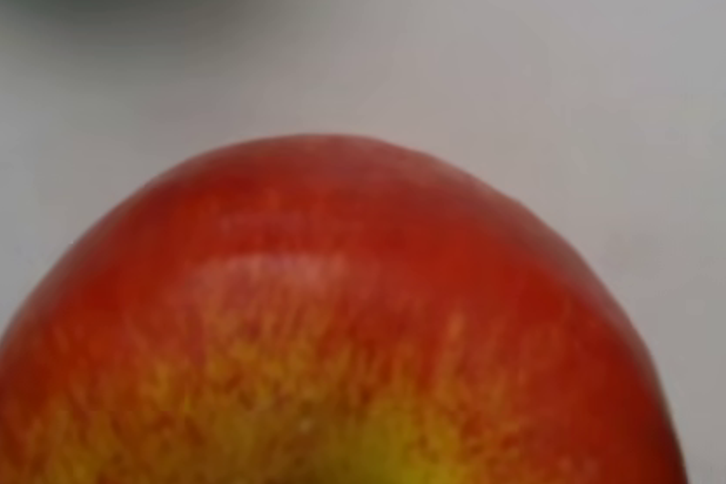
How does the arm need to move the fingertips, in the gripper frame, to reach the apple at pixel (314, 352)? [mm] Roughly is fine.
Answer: 3 mm to the left, 23 mm up and 19 mm back from the fingertips.
